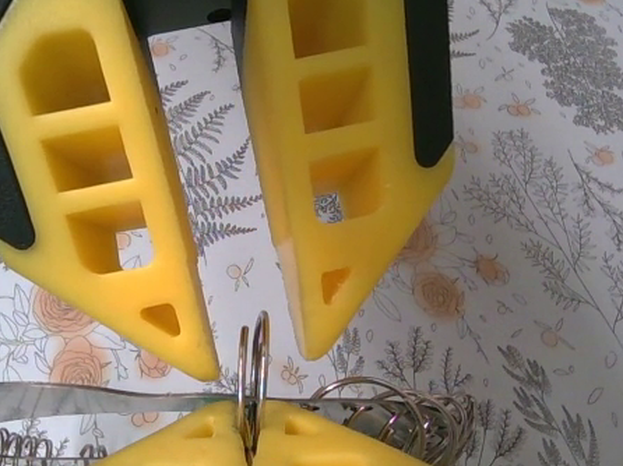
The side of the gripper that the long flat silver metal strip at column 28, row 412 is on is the left.
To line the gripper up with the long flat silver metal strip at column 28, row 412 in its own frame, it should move 4.0 in left and 4.7 in down.
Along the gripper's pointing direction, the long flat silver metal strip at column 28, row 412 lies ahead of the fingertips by 5.0 in.
